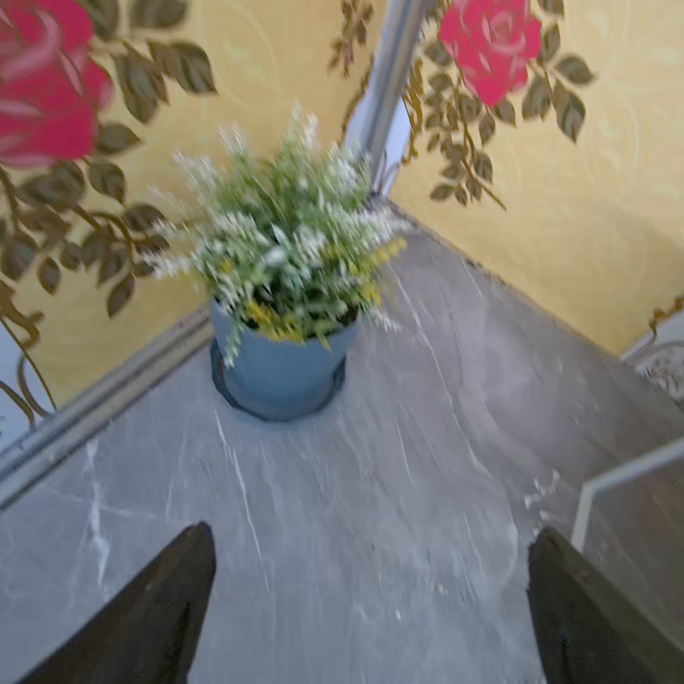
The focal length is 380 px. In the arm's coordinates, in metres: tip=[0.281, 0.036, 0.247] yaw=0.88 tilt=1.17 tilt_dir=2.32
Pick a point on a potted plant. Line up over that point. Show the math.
Potted plant: at (293, 243)
Where the gripper would land: (269, 622)
Gap right in the picture: about -0.028 m (measured in the arm's xy plane; from this camera angle, the point appears right of the landing spot)
Gap up in the picture: about 0.170 m
Picture right, in the arm's axes = (cos(yaw), sin(yaw)) = (cos(0.88), sin(0.88)) = (0.637, 0.771)
Picture up, in the arm's axes = (-sin(yaw), cos(yaw)) = (-0.771, 0.637)
Move = gap right * picture right + gap up * picture up = -0.028 * (0.637, 0.771) + 0.170 * (-0.771, 0.637) = (-0.149, 0.087) m
New position = tip + move = (0.281, 0.036) + (-0.149, 0.087) = (0.132, 0.123) m
Distance to move = sqrt((-0.149)^2 + 0.087^2) = 0.173 m
Lined up to begin with (within 0.02 m)? 0.173 >= 0.02, so no
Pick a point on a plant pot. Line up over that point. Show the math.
Plant pot: at (286, 378)
Where the gripper would land: (269, 622)
Gap right in the picture: about -0.015 m (measured in the arm's xy plane; from this camera angle, the point appears right of the landing spot)
Gap up in the picture: about 0.146 m
Picture right, in the arm's axes = (cos(yaw), sin(yaw)) = (cos(0.88), sin(0.88)) = (0.637, 0.771)
Picture up, in the arm's axes = (-sin(yaw), cos(yaw)) = (-0.771, 0.637)
Move = gap right * picture right + gap up * picture up = -0.015 * (0.637, 0.771) + 0.146 * (-0.771, 0.637) = (-0.122, 0.081) m
New position = tip + move = (0.281, 0.036) + (-0.122, 0.081) = (0.159, 0.117) m
Distance to move = sqrt((-0.122)^2 + 0.081^2) = 0.146 m
Lined up to begin with (within 0.02 m)? 0.146 >= 0.02, so no
